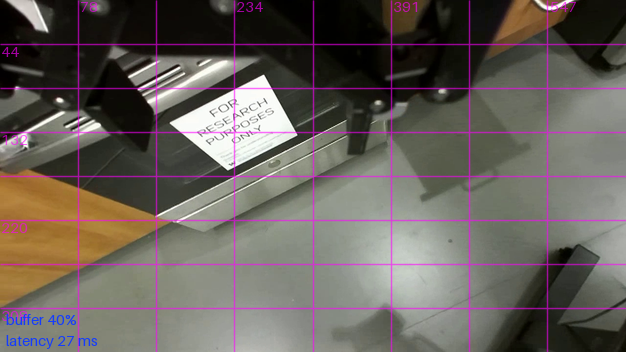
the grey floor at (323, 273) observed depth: 125 cm
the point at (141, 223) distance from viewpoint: 120 cm
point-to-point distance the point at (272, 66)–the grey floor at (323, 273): 78 cm
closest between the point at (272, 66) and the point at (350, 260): the point at (272, 66)
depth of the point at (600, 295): 106 cm
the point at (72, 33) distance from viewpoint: 8 cm
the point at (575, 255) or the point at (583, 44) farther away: the point at (583, 44)
